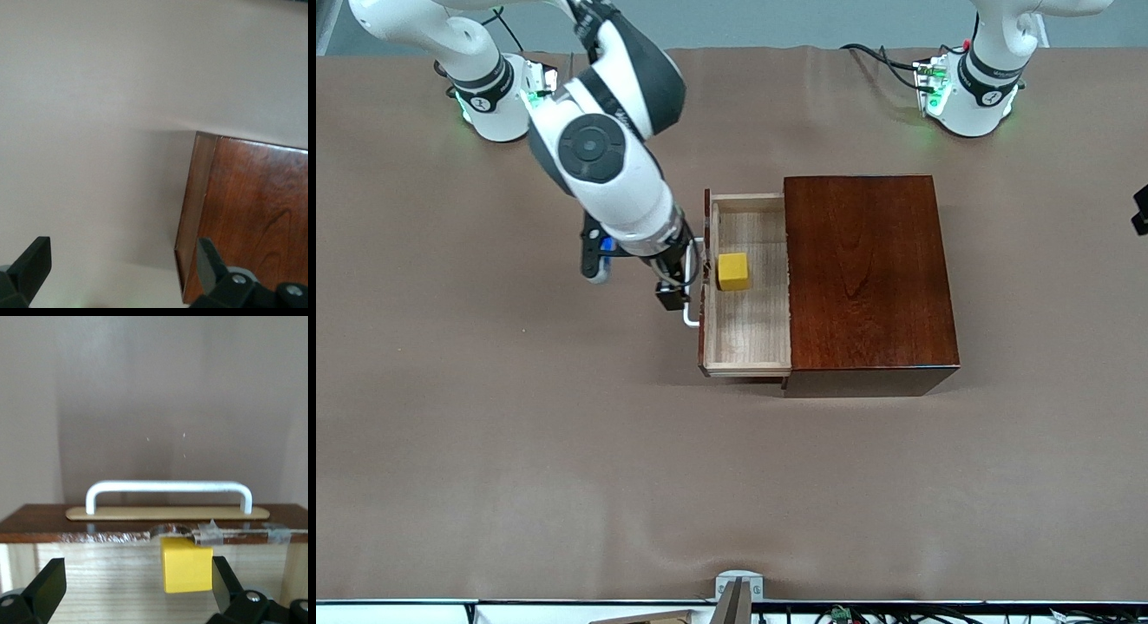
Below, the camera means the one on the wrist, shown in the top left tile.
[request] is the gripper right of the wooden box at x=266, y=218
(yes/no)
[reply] No.
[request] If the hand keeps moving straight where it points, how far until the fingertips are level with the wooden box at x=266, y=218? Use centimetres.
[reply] 29.8cm.
